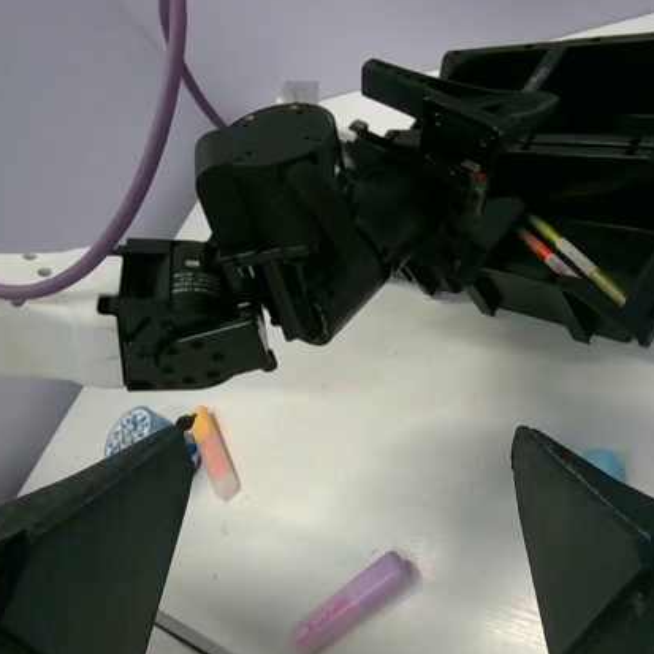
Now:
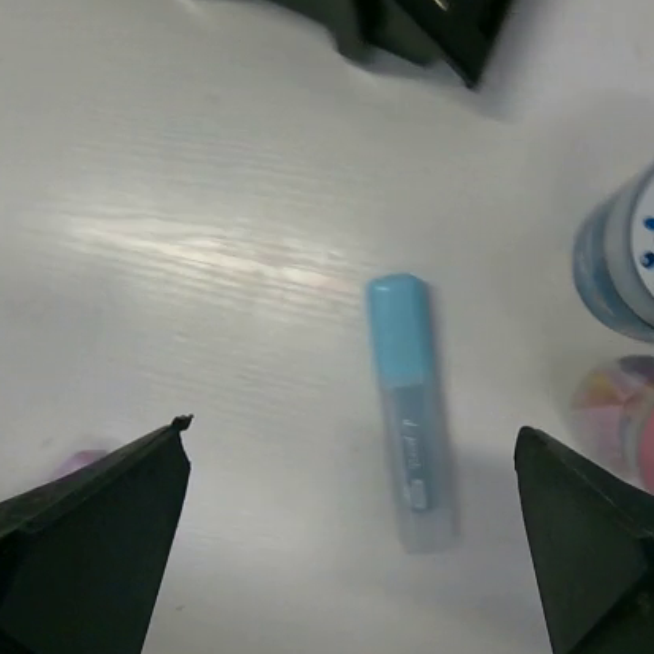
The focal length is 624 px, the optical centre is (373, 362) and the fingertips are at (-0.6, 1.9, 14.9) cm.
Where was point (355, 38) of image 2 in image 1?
[580, 331]
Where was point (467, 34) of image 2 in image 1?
[640, 320]
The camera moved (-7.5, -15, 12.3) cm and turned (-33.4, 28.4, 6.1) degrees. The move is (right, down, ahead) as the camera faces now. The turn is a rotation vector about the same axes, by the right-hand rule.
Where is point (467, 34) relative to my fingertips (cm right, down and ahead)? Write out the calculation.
Same point in image 1: (640, 320)
Lens distortion: small
Without the rotation = (640, 320) rotated by (33.4, -28.4, -6.1) degrees = (301, -113)
Shift in x = 301 − 467 = -166 px
Pixels from centre = 301 − 373 = -72 px
Depth = (focal length × move right − pixels from centre × move ahead) ÷ shift = (624 × (-7.5) − (-72) × 12.3) ÷ (-166) = (-4680 − (-885.6)) ÷ (-166) = -3794.4 ÷ (-166) = 22.9 cm
Right of the camera = (x − centre x) × depth ÷ focal length = (467 − 373) × 22.9 ÷ 624 = 3.4 cm
Down from the camera = (y − centre y) × depth ÷ focal length = (34 − 362) × 22.9 ÷ 624 = -12.0 cm
Offset = (right, down, depth) − fingertips = (3.4, -12.0, 22.9) − (-0.6, 1.9, 14.9) = (4.0, -13.9, 8.0) cm
If I closed now, would that point be between the fingertips? no
